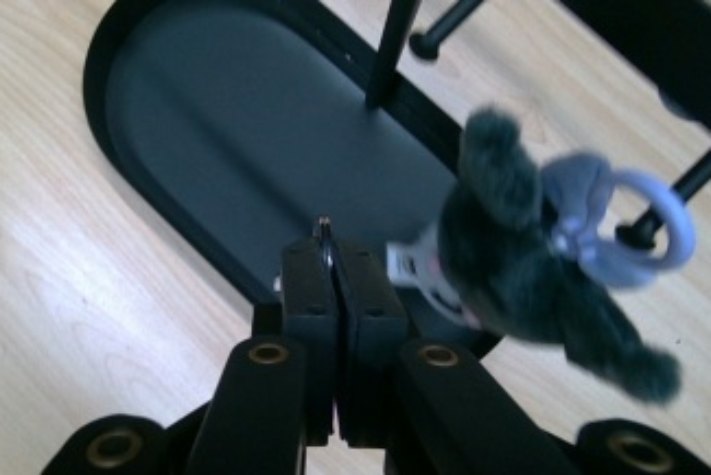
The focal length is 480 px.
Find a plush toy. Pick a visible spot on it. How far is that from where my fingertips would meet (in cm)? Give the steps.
Where the fingertips would meet: at (323, 290), depth ≈ 11.2 cm
Plush toy: at (517, 268), depth ≈ 15.7 cm
Forward = object depth − fingertip depth = 15.7 − 11.2 = 4.5 cm
Right of the fingertips ≈ 6.8 cm
Down from the fingertips ≈ -0.5 cm
Total distance = √(forward² + right² + down²) = √(4.5² + 6.8² + (-0.5)²) = 8.2 cm
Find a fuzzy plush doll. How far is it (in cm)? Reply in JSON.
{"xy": [532, 298], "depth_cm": 15.8}
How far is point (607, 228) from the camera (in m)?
0.289
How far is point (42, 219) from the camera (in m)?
0.308
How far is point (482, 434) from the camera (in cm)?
5.6
